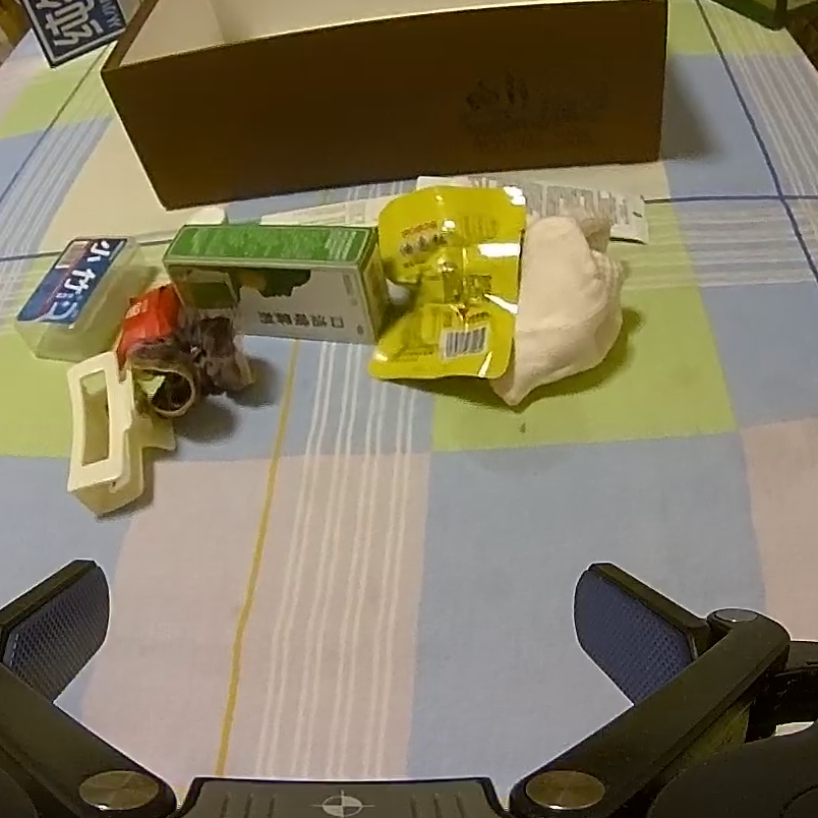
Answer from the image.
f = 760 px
### Does the green-white carton at (283, 281) exceed the width that fits between gripper fingers opened to 4 in? Answer yes or no.
no

### In the image, to move the empty brown box at (395, 113) to the white sock, is the direction down or up?
down

### Where the yellow snack pack at (446, 286) currently is, that's where the white sock at (558, 311) should go; what's the move in the camera's left/right, up/down and forward/back directions? No need to be exact.
left 2 in, up 1 in, forward 1 in

### Seen from the wrist camera, is moving the yellow snack pack toward the green-white carton at (283, 281) a move to the right or to the left?
left

### Which direction must the dark scrunchie be moved, horizontally, to be centred in the photograph?
right

### quick one: does the empty brown box at (395, 113) move right or left to get to the dark scrunchie?
left

